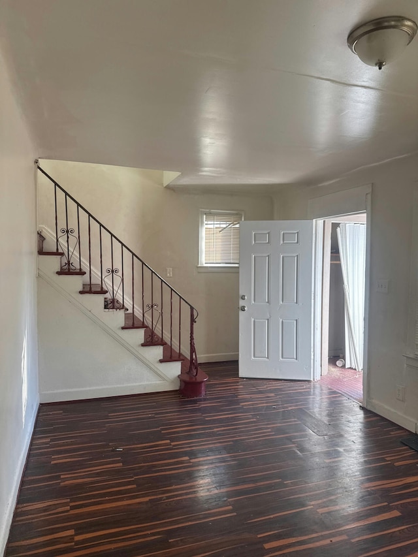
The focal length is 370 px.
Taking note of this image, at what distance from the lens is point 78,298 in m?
3.82

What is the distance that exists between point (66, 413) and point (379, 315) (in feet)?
10.4

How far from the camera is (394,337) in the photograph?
11.3 ft

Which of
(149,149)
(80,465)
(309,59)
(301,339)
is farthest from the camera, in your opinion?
(301,339)

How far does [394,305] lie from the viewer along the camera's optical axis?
135 inches

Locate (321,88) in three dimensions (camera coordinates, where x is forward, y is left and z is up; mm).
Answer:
(2037, -616, 1046)

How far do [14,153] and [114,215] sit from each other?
256cm

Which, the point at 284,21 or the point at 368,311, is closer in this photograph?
the point at 284,21

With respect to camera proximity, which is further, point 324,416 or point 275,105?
point 324,416

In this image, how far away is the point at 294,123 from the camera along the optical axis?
100 inches

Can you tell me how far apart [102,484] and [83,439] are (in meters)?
0.68

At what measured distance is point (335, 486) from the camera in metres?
2.44

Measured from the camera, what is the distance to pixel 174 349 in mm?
5156

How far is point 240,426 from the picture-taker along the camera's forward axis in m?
3.30

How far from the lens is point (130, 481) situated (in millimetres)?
2473

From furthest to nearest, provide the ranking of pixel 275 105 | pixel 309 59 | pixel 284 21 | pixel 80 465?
1. pixel 80 465
2. pixel 275 105
3. pixel 309 59
4. pixel 284 21

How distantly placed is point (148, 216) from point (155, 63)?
10.6ft

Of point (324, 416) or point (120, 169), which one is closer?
point (324, 416)

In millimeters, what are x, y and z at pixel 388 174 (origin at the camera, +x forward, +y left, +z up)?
(3484, -1694, 984)

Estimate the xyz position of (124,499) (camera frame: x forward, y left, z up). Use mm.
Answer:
(2281, 521, -1365)

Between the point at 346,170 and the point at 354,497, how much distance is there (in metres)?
3.02

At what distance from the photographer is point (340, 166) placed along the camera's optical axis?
376 centimetres

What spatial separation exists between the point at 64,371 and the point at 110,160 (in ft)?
7.15
